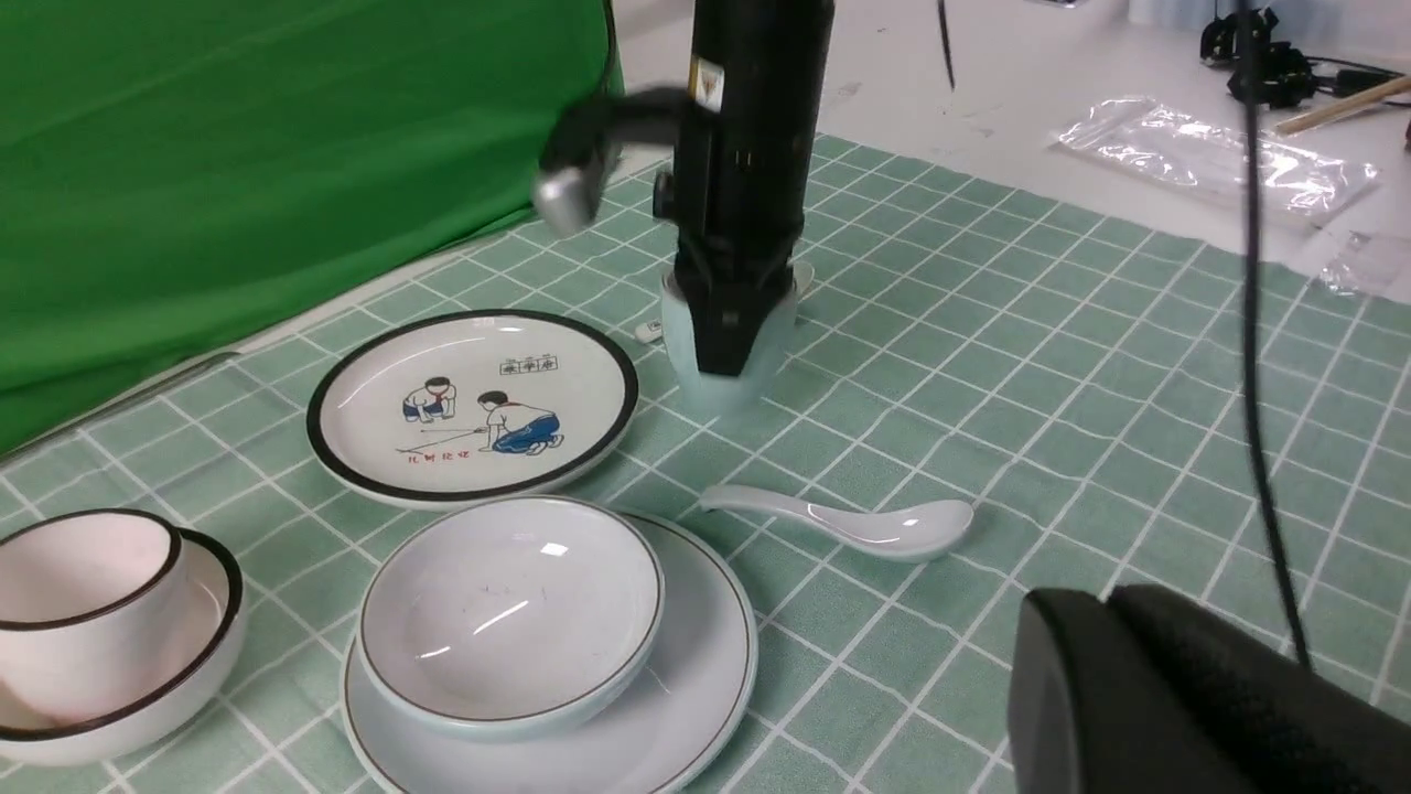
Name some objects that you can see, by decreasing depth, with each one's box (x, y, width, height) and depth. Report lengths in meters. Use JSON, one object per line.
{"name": "wooden stick", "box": [1274, 75, 137, 60], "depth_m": 0.999}
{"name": "clear plastic bag", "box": [1057, 97, 321, 128], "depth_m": 0.972}
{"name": "clear plastic bag", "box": [1320, 232, 91, 64], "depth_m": 0.766}
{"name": "white spoon", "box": [633, 261, 182, 83], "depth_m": 0.679}
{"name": "white plate with black rim", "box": [306, 310, 332, 201], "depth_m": 0.604}
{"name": "white spoon", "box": [699, 484, 274, 78], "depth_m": 0.510}
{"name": "white bowl", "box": [358, 496, 307, 245], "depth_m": 0.462}
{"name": "white plate", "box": [343, 514, 415, 280], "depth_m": 0.434}
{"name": "white bowl", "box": [0, 509, 186, 213], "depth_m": 0.413}
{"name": "white bowl", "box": [0, 530, 246, 236], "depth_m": 0.397}

